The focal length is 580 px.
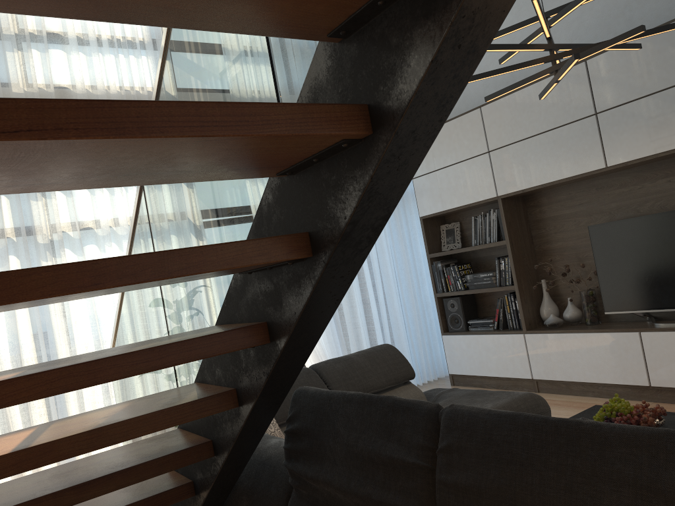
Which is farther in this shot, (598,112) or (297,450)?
(598,112)

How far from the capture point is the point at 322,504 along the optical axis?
5.17ft

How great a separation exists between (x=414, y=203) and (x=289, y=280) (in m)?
5.10

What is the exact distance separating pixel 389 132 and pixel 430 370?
5368 millimetres

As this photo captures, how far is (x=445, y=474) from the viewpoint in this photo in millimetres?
1163

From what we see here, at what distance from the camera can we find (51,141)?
0.70 m

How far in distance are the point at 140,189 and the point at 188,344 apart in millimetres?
1091

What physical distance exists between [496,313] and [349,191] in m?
4.51

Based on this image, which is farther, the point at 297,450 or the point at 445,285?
the point at 445,285

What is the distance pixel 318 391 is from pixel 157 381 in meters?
0.96

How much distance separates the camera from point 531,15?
192 inches

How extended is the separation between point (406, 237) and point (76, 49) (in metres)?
3.51

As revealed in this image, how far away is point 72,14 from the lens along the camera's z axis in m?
0.75

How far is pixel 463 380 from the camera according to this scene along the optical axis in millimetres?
5637

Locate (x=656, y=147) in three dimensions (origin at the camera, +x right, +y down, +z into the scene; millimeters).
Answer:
(2105, -697, 3853)

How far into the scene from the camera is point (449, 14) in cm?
80

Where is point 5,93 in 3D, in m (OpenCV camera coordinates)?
(-2.43, -1.17, 4.28)

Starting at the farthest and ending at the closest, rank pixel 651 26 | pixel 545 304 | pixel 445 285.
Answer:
pixel 445 285, pixel 545 304, pixel 651 26

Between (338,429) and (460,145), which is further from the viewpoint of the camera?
(460,145)

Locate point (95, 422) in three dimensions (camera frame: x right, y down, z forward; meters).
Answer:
(-0.60, 0.42, 1.44)

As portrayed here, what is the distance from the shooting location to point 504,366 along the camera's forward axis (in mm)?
5157

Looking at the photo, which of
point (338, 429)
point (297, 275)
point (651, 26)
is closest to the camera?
point (297, 275)

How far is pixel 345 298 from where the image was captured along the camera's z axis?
556 centimetres
